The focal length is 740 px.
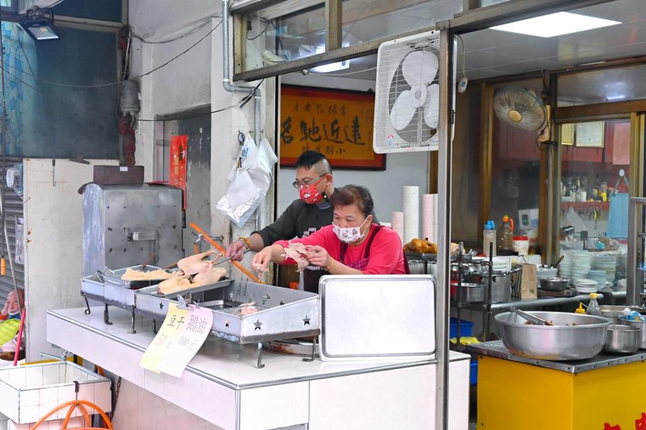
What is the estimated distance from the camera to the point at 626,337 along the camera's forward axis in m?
3.53

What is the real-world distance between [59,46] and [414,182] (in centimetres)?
404

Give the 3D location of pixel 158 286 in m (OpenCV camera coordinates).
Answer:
(-0.77, 0.33, 3.47)

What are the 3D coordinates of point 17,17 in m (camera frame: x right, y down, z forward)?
(-2.90, -1.87, 7.05)

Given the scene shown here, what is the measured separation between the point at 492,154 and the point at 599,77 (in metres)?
1.46

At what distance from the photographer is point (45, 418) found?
3674 mm

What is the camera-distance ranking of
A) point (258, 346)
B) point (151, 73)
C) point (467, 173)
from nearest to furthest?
point (258, 346)
point (151, 73)
point (467, 173)

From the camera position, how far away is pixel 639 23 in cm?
548

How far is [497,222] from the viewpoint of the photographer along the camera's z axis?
8070 millimetres

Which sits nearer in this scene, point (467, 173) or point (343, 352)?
point (343, 352)

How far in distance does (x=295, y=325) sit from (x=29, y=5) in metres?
5.22

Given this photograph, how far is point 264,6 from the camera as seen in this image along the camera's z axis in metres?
4.98

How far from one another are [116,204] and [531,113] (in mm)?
3509

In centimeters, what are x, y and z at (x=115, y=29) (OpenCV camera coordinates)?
(-210, -187, 750)

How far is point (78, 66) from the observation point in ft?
24.3

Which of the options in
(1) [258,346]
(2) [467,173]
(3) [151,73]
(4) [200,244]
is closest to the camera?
(1) [258,346]

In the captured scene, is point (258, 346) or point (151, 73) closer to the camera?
point (258, 346)

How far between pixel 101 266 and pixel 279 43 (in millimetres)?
2029

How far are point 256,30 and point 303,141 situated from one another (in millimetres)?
2359

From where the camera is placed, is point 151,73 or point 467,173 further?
point 467,173

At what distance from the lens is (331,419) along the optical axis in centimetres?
278

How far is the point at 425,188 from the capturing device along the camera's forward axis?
862 cm

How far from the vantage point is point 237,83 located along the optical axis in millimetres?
5344
